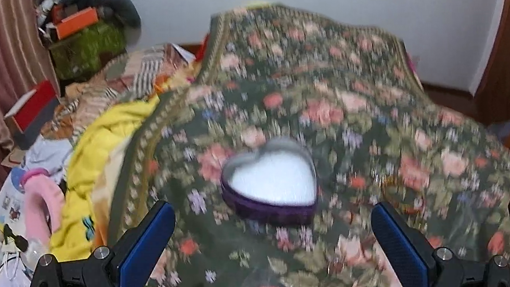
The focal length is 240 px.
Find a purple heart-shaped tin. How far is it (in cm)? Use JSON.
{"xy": [269, 184], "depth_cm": 23.3}
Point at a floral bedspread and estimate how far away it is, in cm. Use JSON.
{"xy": [310, 272], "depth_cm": 17.8}
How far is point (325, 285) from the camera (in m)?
0.168
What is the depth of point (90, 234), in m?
0.251
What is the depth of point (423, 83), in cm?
174.4
